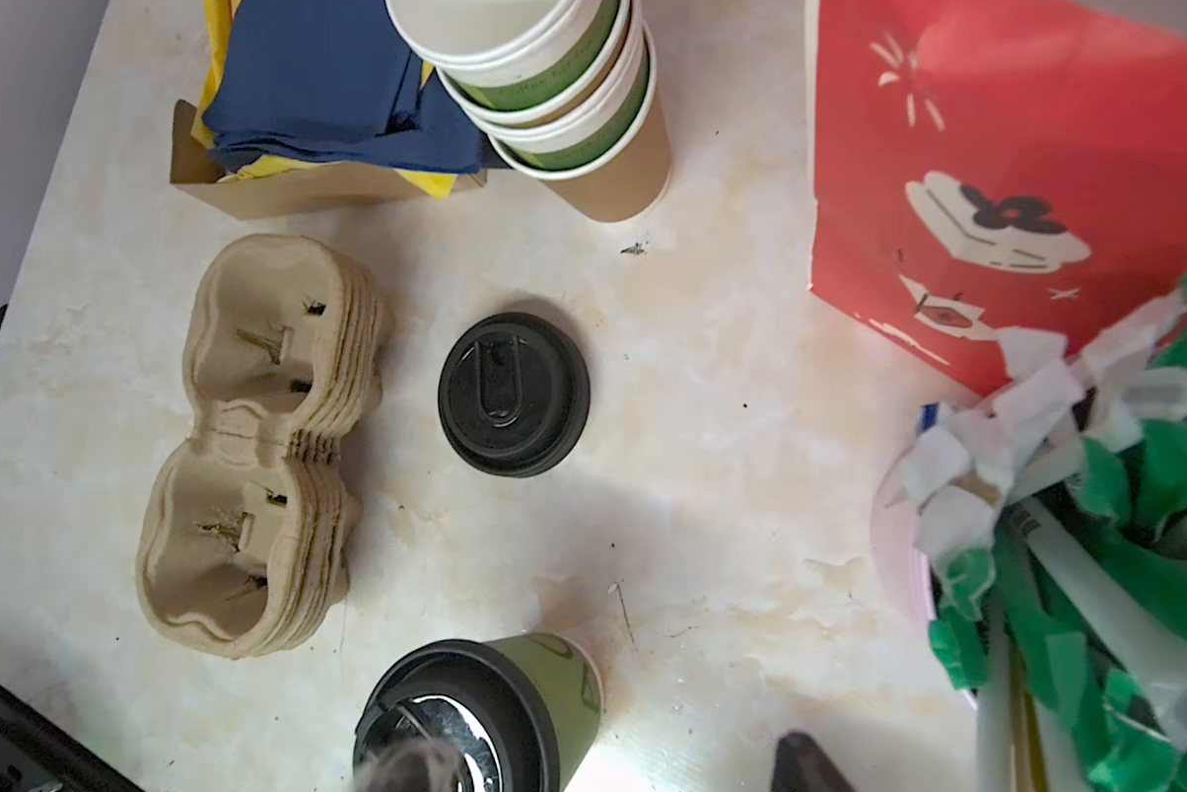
**If you measured from the camera, would the gift bag or the black lid at pixel (516, 385) be closer?
[1] the black lid
[2] the gift bag**
[2]

**For my lab report, what is the width of the black lid at pixel (516, 385)?
[1] 0.050 m
[2] 0.087 m**
[2]

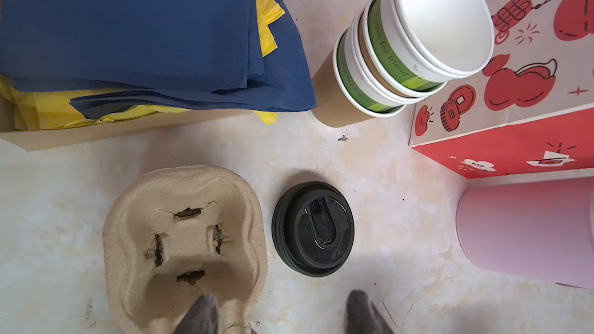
**If you measured from the camera, would the brown pulp cup carrier at pixel (182, 234) or the black lid at pixel (314, 216) be closer?
[1] the brown pulp cup carrier
[2] the black lid**
[1]

